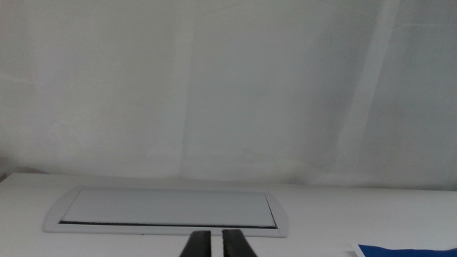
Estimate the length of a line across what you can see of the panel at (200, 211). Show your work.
Actual span ≈ 34.7 cm
Endpoints: (51, 208), (286, 214)
Apparent span = √((286 − 51)² + (214 − 208)²) = 235 px
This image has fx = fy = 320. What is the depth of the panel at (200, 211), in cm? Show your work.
Distance = focal length × actual span / apparent span = 320 × 34.7 / 235 = 47.3 cm
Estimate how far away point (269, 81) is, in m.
0.540
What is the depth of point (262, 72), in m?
0.532
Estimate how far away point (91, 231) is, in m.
0.426
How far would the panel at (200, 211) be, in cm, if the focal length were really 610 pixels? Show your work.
Distance = focal length × actual span / apparent span = 610 × 34.7 / 235 = 90.1 cm
